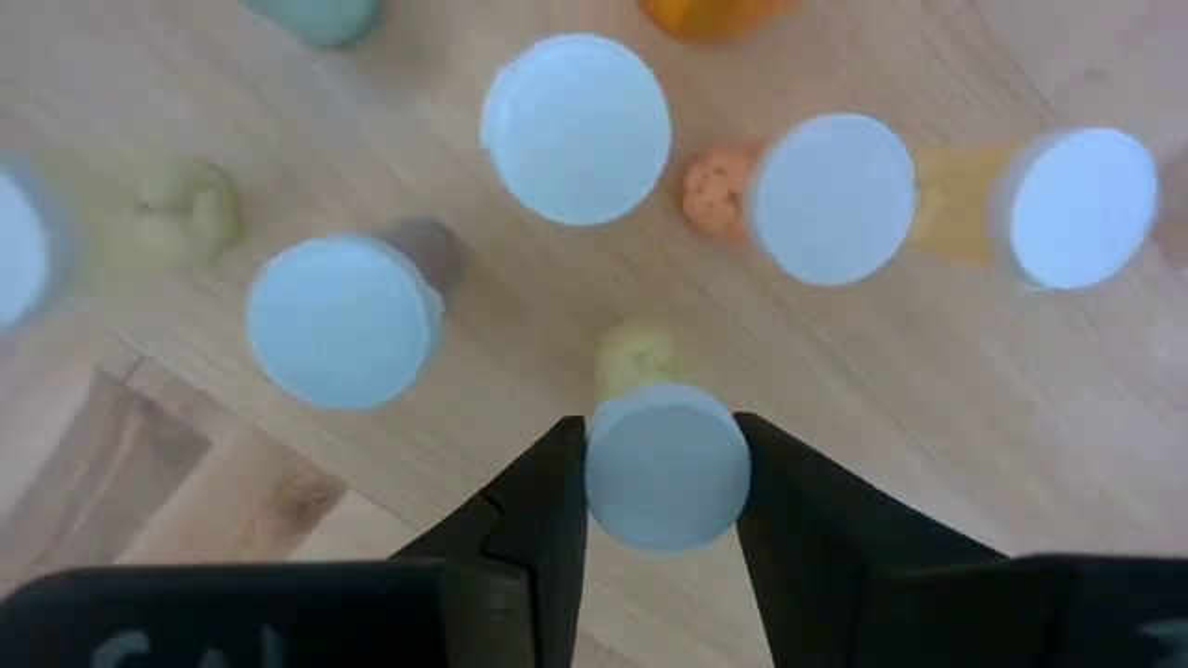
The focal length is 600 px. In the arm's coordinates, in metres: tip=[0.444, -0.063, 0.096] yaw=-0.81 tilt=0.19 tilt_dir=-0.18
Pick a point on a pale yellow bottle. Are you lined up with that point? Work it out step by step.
Pale yellow bottle: pixel (104, 225)
Where the gripper would land: (655, 445)
Gap right in the image ~ -0.116 m
Gap up in the image ~ 0.039 m
Image right, in the arm's axes = (cos(yaw), sin(yaw)) = (cos(-0.81), sin(-0.81)) = (0.689, -0.724)
Image up, in the arm's axes = (-sin(yaw), cos(yaw)) = (0.724, 0.689)
Move = gap right * image right + gap up * image up = -0.116 * (0.689, -0.724) + 0.039 * (0.724, 0.689) = (-0.052, 0.111) m
Target = tip + move = (0.444, -0.063) + (-0.052, 0.111) = (0.392, 0.048) m
Distance to move = sqrt((-0.052)**2 + 0.111**2) = 0.123 m
Lined up (within 0.02 m)? 0.123 >= 0.02, so no
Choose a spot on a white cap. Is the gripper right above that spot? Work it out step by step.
White cap: pixel (576, 108)
Where the gripper would land: (655, 445)
Gap right in the image ~ -0.014 m
Gap up in the image ~ 0.056 m
Image right, in the arm's axes = (cos(yaw), sin(yaw)) = (cos(-0.81), sin(-0.81)) = (0.689, -0.724)
Image up, in the arm's axes = (-sin(yaw), cos(yaw)) = (0.724, 0.689)
Move = gap right * image right + gap up * image up = -0.014 * (0.689, -0.724) + 0.056 * (0.724, 0.689) = (0.031, 0.049) m
Target = tip + move = (0.444, -0.063) + (0.031, 0.049) = (0.475, -0.014) m
Distance to move = sqrt(0.031**2 + 0.049**2) = 0.058 m
Lined up (within 0.02 m)? 0.058 >= 0.02, so no
